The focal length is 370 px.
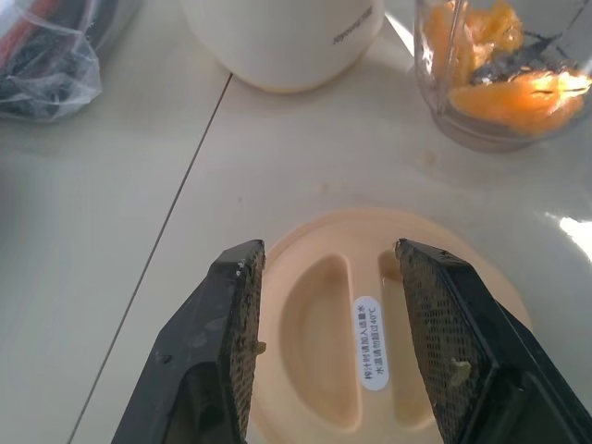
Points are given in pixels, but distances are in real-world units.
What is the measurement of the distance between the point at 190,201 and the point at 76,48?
0.481 ft

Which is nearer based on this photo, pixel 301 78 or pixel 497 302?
pixel 497 302

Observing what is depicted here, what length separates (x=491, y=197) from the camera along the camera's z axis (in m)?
0.207

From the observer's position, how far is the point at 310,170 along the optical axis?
0.231 metres

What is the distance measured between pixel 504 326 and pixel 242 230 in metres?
0.174

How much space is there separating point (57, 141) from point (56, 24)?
0.083 m

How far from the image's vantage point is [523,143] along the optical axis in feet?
0.716

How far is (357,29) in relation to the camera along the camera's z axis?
232mm

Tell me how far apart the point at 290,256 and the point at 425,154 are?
110 mm

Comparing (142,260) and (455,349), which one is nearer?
(455,349)

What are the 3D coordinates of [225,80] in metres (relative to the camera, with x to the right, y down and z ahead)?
(-0.052, -0.108, 0.274)

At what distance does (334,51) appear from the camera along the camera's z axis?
0.762 ft

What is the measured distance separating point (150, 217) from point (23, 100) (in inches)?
5.19

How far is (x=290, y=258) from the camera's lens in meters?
0.180

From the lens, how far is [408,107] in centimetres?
23.9

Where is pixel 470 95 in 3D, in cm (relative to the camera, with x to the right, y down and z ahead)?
(9.7, -7.1, 20.2)

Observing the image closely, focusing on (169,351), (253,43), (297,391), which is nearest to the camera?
(169,351)

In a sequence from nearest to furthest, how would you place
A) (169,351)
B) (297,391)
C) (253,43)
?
(169,351) → (297,391) → (253,43)

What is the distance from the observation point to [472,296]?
6.7cm

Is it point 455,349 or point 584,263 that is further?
point 584,263

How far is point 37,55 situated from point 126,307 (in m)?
0.192

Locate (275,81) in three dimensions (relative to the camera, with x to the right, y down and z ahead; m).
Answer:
(-0.013, -0.093, 0.239)

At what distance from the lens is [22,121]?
0.972ft
